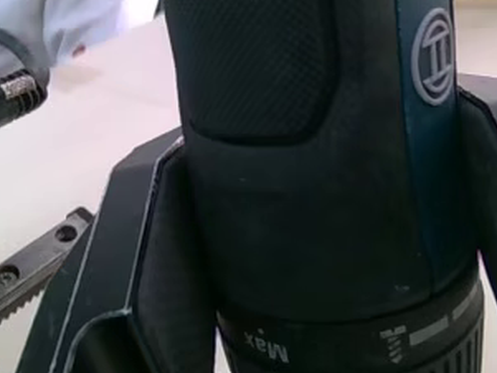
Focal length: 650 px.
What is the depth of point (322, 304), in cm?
7.8
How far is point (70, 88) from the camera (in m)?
0.574
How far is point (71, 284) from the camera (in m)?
0.065
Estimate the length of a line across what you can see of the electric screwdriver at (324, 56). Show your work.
Real size ≈ 3.2 cm
Edges: (176, 69), (455, 46)
Apparent size = √((455 - 176)² + (69 - 46)²) = 280 px
